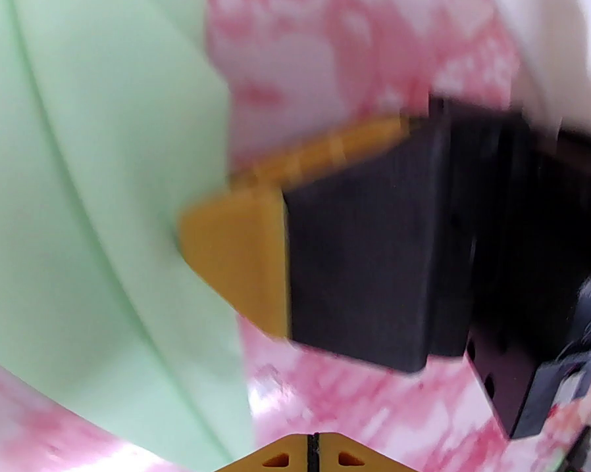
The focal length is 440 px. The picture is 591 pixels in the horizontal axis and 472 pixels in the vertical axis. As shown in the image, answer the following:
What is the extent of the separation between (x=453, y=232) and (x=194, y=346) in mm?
81

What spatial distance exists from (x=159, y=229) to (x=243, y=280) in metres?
0.035

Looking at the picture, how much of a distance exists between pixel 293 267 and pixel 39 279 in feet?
0.220

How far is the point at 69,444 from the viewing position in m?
0.104

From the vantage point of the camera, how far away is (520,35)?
0.087m

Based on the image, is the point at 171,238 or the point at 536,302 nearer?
the point at 536,302

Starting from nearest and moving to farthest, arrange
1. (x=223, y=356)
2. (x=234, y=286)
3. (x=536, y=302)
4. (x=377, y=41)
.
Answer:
(x=536, y=302)
(x=234, y=286)
(x=223, y=356)
(x=377, y=41)

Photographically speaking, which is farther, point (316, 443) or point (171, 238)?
point (171, 238)

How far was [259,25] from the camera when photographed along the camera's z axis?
13.8 centimetres

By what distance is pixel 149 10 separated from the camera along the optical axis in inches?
4.54

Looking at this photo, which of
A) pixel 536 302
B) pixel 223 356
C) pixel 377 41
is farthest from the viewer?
pixel 377 41

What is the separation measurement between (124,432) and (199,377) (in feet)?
0.099

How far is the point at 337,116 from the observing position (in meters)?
0.160

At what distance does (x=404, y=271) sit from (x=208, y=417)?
0.082m

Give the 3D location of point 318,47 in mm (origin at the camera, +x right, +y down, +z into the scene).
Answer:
(8, -69, 154)

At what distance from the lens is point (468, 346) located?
0.111 meters

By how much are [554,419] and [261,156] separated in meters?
0.362

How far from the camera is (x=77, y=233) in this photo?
108 millimetres

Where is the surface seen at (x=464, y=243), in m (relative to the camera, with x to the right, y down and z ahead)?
(0.038, 0.002, 0.096)

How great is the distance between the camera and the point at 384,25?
0.174m

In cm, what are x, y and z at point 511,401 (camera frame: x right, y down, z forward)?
(4.7, 3.6, 8.4)

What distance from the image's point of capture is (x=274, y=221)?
0.091 m

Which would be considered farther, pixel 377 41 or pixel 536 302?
pixel 377 41
